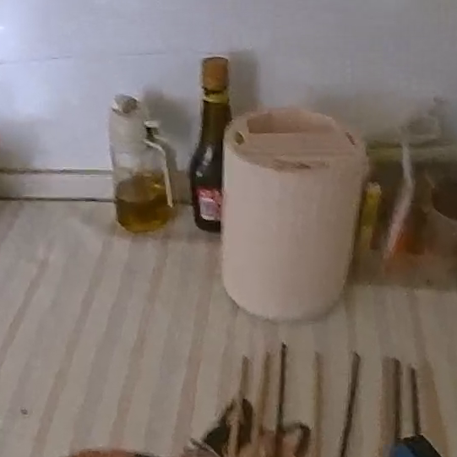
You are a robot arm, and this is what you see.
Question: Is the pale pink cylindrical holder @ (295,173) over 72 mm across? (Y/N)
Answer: Y

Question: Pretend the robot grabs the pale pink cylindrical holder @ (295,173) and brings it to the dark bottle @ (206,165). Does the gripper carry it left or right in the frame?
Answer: left

